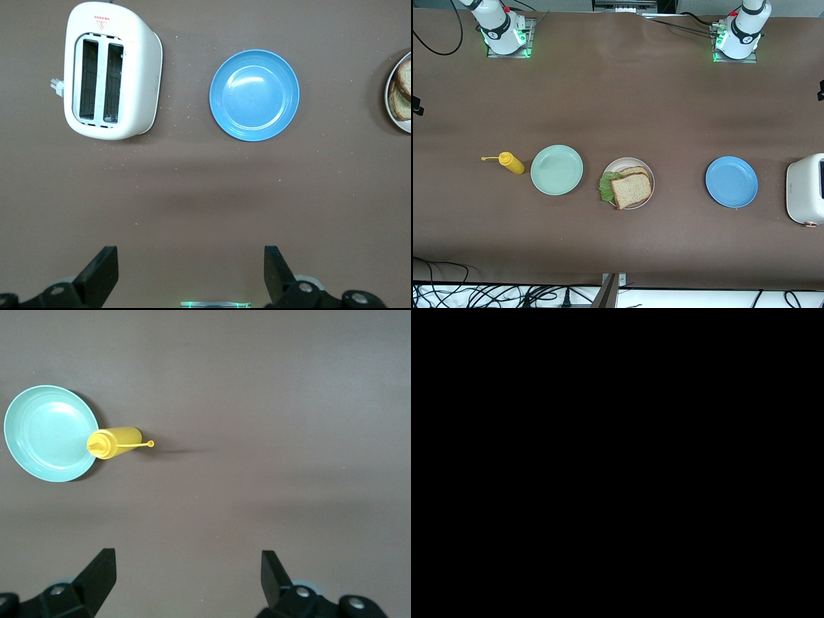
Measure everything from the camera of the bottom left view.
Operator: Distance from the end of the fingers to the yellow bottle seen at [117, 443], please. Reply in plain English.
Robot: 11.2 in.
